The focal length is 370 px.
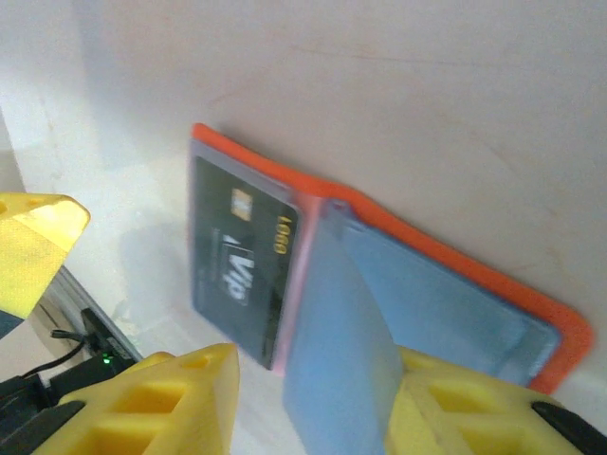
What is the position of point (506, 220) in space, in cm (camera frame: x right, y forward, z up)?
(4.9, 8.9, 0.2)

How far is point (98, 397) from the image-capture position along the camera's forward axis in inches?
2.57

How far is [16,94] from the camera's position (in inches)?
15.04

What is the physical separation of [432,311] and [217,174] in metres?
0.090

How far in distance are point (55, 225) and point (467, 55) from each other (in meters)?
0.165

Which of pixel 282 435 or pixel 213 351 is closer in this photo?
pixel 213 351

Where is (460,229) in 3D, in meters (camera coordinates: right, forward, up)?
(0.042, 0.098, -0.001)

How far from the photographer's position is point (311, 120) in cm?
12.2

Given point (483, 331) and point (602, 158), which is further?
point (483, 331)

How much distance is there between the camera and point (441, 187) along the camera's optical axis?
98mm

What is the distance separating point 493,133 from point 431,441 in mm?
66

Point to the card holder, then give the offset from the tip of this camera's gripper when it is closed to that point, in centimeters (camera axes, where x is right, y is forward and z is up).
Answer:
(446,294), offset (3.7, 0.5, 1.6)

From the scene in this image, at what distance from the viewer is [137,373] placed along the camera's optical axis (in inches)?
2.94

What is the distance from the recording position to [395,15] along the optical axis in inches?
3.64

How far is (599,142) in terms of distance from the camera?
73mm

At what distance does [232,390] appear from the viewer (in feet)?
0.294

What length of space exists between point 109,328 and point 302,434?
0.338 meters

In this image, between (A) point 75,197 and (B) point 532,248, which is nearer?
(B) point 532,248
